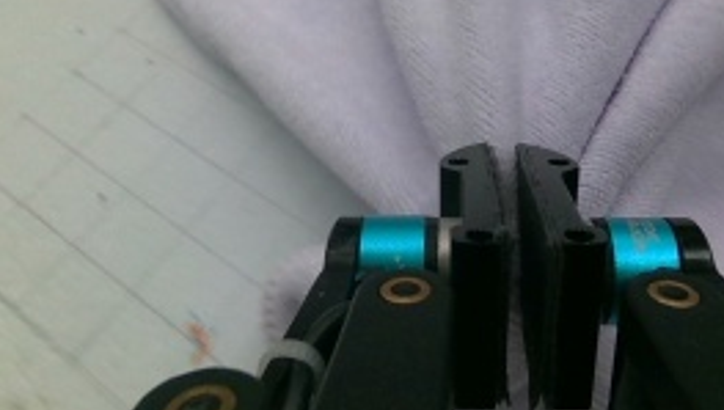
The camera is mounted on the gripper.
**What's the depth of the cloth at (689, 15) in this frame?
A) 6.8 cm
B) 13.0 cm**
B

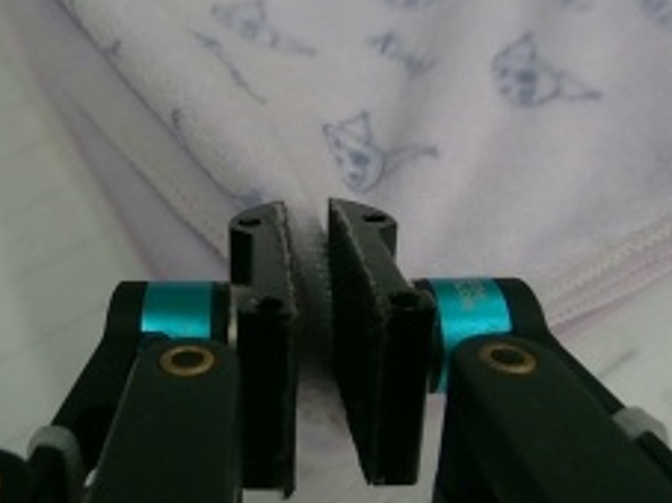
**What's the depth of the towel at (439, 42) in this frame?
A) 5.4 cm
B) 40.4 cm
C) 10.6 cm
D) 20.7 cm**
D

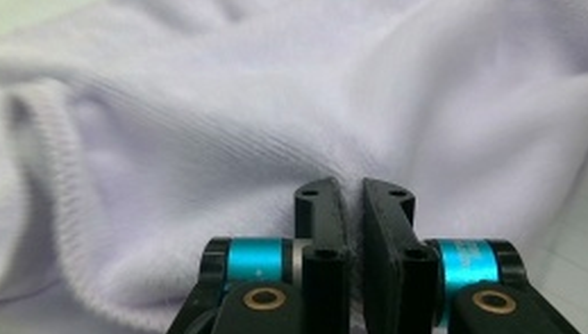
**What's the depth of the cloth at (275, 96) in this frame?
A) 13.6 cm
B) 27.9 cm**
A

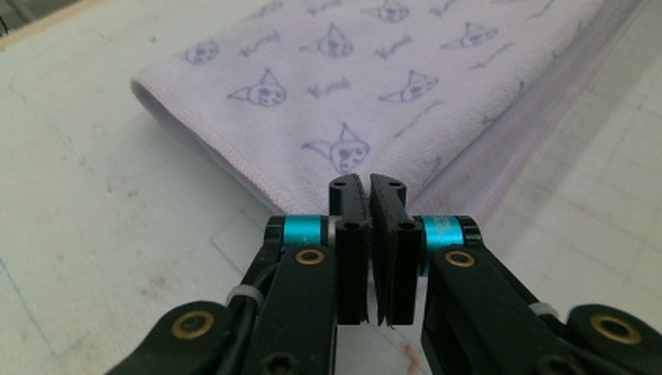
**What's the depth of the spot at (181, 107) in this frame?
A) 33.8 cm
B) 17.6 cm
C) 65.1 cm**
B

